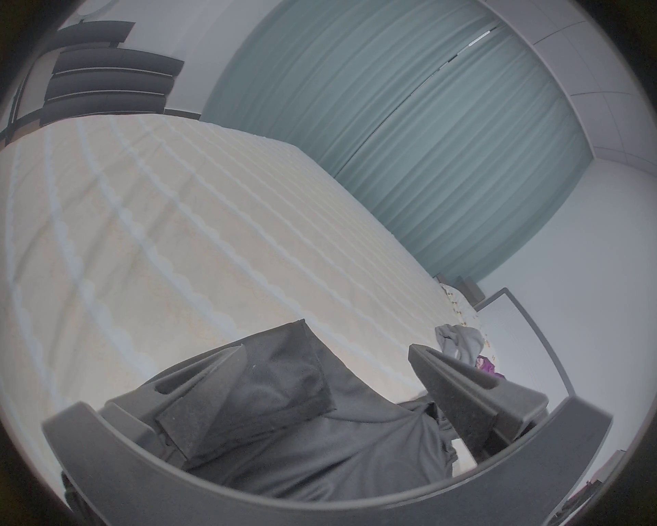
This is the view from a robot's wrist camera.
Question: Which lies at a shorter distance from the camera: the spot at [427, 284] or the spot at [369, 310]?
Answer: spot at [369, 310]

Question: Which lies at a shorter distance from the camera: the spot at [311, 270] or the spot at [298, 124]?
Answer: spot at [311, 270]

Question: What distance separates the spot at [429, 147] from the camera? Measure in centimetres.
Answer: 108.7

Question: How far from the camera would you say the spot at [434, 150] is? Measure in centimetres.
Answer: 108.5

